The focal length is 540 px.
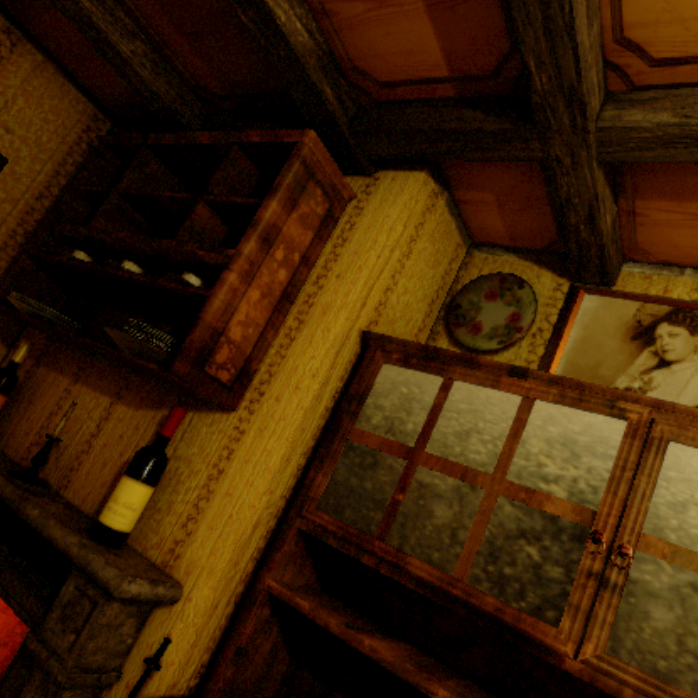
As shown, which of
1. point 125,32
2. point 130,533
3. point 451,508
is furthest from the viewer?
point 125,32

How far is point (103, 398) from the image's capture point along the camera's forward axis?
2224mm

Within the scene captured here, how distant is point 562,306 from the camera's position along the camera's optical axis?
2.09m

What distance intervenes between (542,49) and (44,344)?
2.42m

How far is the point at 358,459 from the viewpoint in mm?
1661

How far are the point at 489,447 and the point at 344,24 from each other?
4.40 feet

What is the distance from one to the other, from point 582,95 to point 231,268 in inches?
43.4

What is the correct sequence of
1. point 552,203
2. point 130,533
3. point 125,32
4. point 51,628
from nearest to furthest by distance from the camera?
point 51,628
point 130,533
point 552,203
point 125,32

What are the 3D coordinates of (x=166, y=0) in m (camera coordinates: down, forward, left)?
(-1.21, 1.96, 0.64)

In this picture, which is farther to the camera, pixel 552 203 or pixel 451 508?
pixel 552 203

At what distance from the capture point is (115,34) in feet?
6.91

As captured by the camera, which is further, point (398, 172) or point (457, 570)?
point (398, 172)

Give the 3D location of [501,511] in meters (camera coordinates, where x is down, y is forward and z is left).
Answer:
(0.42, 1.35, -0.39)

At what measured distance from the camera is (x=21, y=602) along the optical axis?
5.96 ft

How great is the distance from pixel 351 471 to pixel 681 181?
1.33 m

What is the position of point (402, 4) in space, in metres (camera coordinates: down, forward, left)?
(-0.96, 1.53, -0.15)

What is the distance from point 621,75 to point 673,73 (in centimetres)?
12

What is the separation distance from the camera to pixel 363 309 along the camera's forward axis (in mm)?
1870

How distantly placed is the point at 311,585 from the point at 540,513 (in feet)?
2.90

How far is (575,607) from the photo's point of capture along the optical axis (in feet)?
3.79

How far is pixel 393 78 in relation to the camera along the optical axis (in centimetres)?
179

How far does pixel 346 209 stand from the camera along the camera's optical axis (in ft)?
6.83

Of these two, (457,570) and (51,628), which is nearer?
(457,570)
